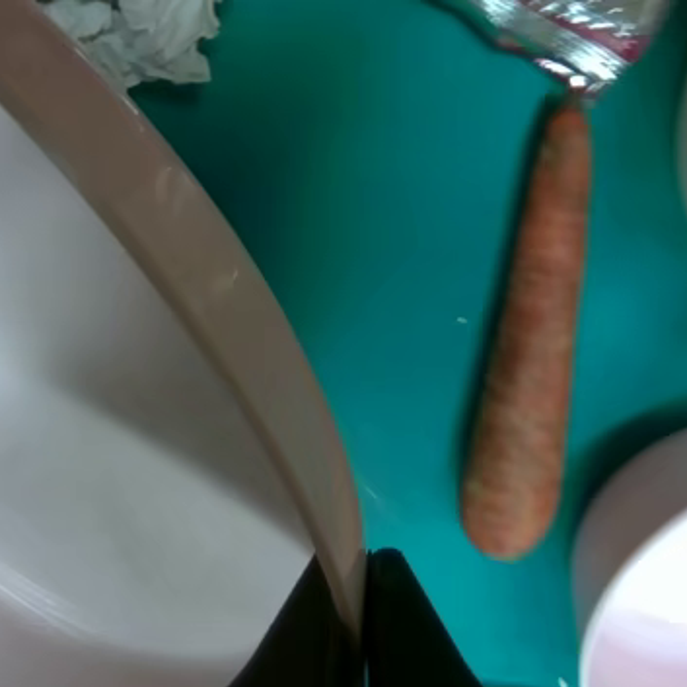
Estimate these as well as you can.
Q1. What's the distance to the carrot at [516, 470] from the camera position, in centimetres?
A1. about 17 centimetres

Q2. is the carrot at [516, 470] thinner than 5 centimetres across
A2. yes

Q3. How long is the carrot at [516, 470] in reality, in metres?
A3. about 0.12 metres

